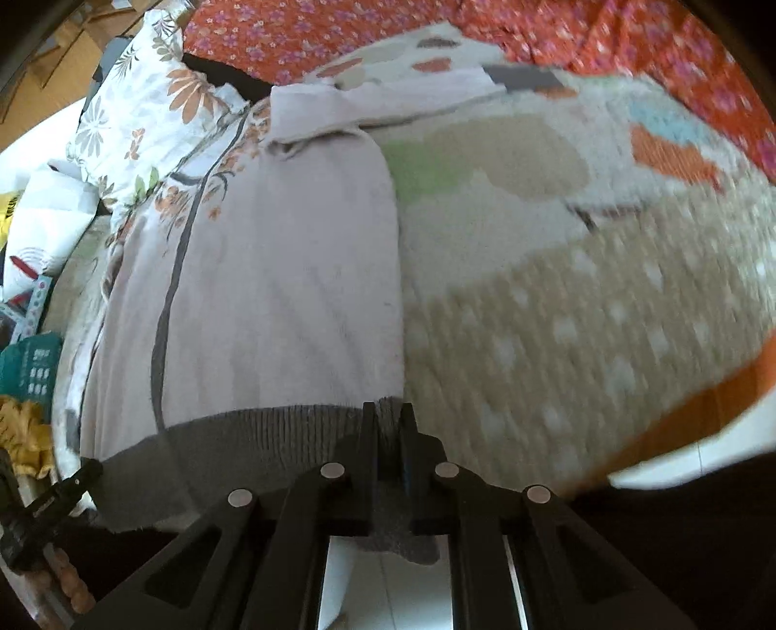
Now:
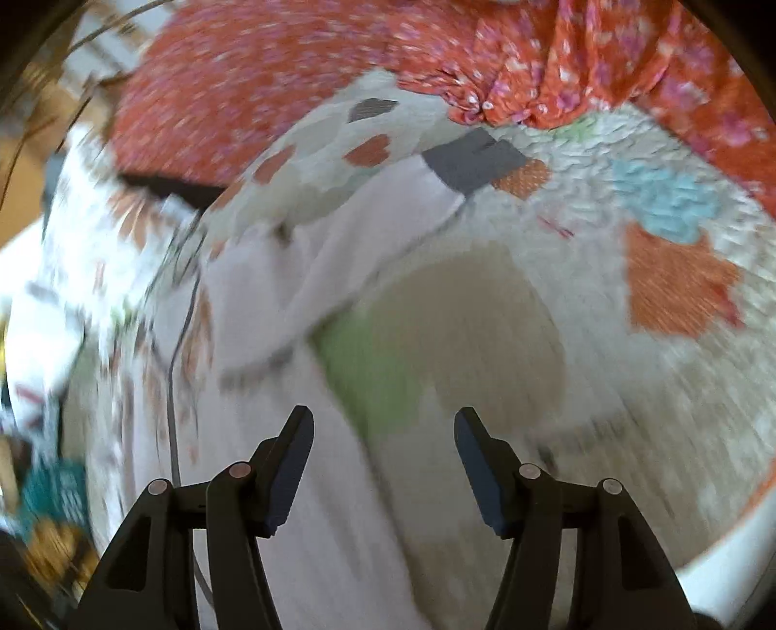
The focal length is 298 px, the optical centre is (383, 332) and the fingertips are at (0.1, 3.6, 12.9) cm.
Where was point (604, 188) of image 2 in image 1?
[618, 109]
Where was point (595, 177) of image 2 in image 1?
[613, 104]
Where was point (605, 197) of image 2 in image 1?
[618, 113]
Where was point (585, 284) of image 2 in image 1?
[602, 142]
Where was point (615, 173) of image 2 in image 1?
[629, 107]
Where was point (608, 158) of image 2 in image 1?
[625, 99]
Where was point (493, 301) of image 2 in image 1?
[530, 136]
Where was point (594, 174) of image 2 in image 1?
[612, 103]
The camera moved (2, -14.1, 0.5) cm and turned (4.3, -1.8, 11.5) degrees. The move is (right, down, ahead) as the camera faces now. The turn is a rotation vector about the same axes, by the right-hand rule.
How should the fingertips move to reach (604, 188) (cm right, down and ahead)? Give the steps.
Match in image 1: (618, 109)
Lens distortion: too large to triangulate
Depth by eye: about 16.1 cm
Right of the camera: about 16.9 cm
Down from the camera: about -11.1 cm
From the fingertips = (right, down, depth) - fingertips = (16.9, -11.1, 16.1) - (0.1, 3.6, 12.9) = (16.8, -14.7, 3.2) cm
Between the fingers? no
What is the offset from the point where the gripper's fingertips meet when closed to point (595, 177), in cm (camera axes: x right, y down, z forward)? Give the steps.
Match in image 1: (613, 104)
Lens distortion: too large to triangulate
Depth by eye: about 16.8 cm
Right of the camera: about 16.9 cm
Down from the camera: about -12.4 cm
From the fingertips = (right, down, depth) - fingertips = (16.9, -12.4, 16.8) - (0.1, 3.6, 12.9) = (16.8, -16.0, 3.9) cm
Between the fingers? no
